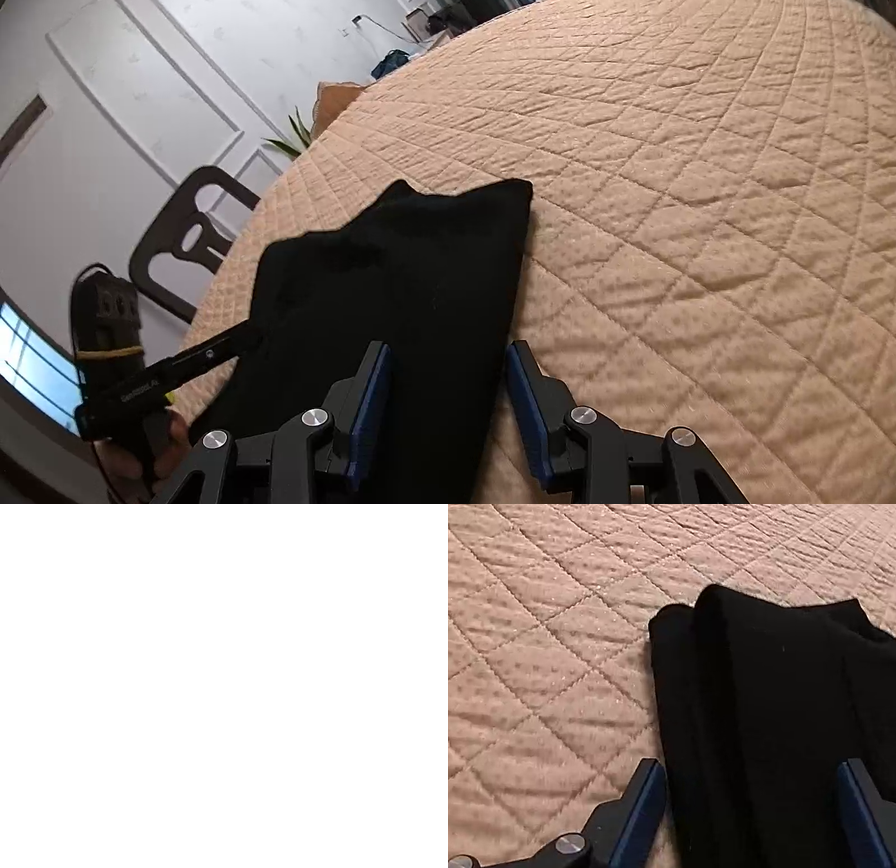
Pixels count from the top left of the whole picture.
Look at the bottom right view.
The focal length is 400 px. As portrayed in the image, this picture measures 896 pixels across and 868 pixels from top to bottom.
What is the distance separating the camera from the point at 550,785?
120 mm

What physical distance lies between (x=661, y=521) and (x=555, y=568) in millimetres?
87

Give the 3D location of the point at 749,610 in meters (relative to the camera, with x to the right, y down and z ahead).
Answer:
(0.028, -0.028, 0.141)

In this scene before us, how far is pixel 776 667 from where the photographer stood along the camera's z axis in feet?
0.447

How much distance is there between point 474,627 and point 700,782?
0.105 m

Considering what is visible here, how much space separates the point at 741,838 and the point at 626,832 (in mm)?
42

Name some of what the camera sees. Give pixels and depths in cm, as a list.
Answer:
- black fabric pants [819,735]: 13.1 cm

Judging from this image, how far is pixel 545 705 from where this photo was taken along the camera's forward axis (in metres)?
0.137

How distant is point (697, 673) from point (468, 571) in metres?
0.114

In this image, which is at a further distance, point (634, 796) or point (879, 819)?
point (634, 796)

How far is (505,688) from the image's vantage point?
0.135 m

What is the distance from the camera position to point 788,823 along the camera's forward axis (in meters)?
0.113

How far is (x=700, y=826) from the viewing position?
0.119m

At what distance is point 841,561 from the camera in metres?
0.290

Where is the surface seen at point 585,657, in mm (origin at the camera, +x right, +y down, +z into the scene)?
(-35, -11, 154)

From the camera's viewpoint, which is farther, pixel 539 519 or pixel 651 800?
pixel 539 519

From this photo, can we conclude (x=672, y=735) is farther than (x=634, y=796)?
Yes

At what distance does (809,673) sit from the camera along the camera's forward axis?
0.464 ft
